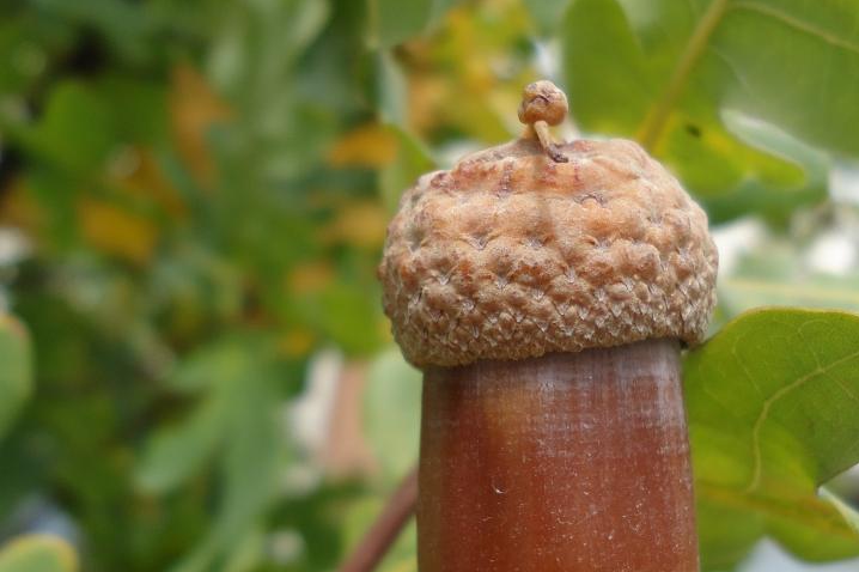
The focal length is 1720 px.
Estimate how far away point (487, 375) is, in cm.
8.6
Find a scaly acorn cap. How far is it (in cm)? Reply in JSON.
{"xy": [546, 249], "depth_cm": 8.6}
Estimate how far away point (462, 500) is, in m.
0.085
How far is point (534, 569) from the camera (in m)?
0.083
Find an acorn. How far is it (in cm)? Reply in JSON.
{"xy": [559, 472], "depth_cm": 8.3}
